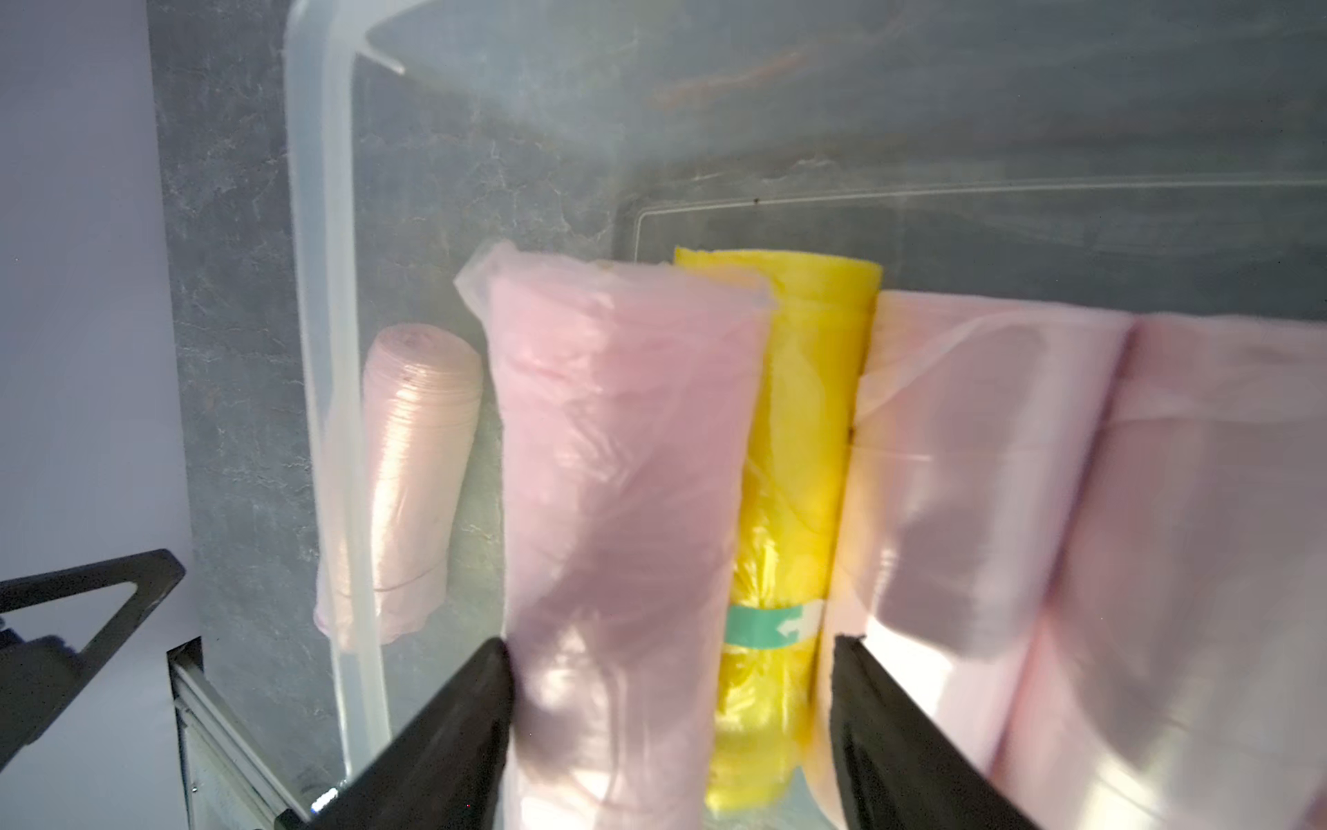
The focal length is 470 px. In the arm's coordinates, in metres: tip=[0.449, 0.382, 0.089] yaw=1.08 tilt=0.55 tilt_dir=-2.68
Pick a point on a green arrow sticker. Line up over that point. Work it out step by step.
Green arrow sticker: pixel (762, 629)
Where the gripper would land: (666, 672)
Error right in the picture ≈ 0.013 m
Error up in the picture ≈ -0.002 m
Picture right, in the arm's axes = (cos(yaw), sin(yaw)) = (cos(1.08), sin(1.08)) = (0.471, 0.882)
Picture up, in the arm's axes = (-sin(yaw), cos(yaw)) = (-0.882, 0.471)
Move = error right × picture right + error up × picture up = 0.013 × (0.471, 0.882) + (-0.002) × (-0.882, 0.471) = (0.008, 0.011) m
New position = tip + move = (0.449, 0.382) + (0.008, 0.011) = (0.457, 0.393) m
Distance to move = √(0.008² + 0.011²) = 0.014 m
Lined up before moving (within 0.02 m)? 0.014 < 0.02, so yes
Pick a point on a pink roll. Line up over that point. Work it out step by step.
Pink roll: pixel (1168, 727)
Where the gripper would land: (666, 672)
Error right in the picture ≈ 0.084 m
Error up in the picture ≈ 0.002 m
Picture right, in the arm's axes = (cos(yaw), sin(yaw)) = (cos(1.08), sin(1.08)) = (0.471, 0.882)
Picture up, in the arm's axes = (-sin(yaw), cos(yaw)) = (-0.882, 0.471)
Move = error right × picture right + error up × picture up = 0.084 × (0.471, 0.882) + 0.002 × (-0.882, 0.471) = (0.038, 0.075) m
New position = tip + move = (0.449, 0.382) + (0.038, 0.075) = (0.487, 0.457) m
Distance to move = √(0.038² + 0.075²) = 0.084 m
Lined up before moving (within 0.02 m)? 0.084 ≥ 0.02, so no
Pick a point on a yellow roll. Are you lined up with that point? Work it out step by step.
Yellow roll: pixel (826, 289)
Where the gripper would land: (666, 672)
Error right in the picture ≈ 0.023 m
Error up in the picture ≈ 0.072 m
Picture right, in the arm's axes = (cos(yaw), sin(yaw)) = (cos(1.08), sin(1.08)) = (0.471, 0.882)
Picture up, in the arm's axes = (-sin(yaw), cos(yaw)) = (-0.882, 0.471)
Move = error right × picture right + error up × picture up = 0.023 × (0.471, 0.882) + 0.072 × (-0.882, 0.471) = (-0.053, 0.054) m
New position = tip + move = (0.449, 0.382) + (-0.053, 0.054) = (0.396, 0.436) m
Distance to move = √((-0.053)² + 0.054²) = 0.076 m
Lined up (within 0.02 m)? 0.076 ≥ 0.02, so no
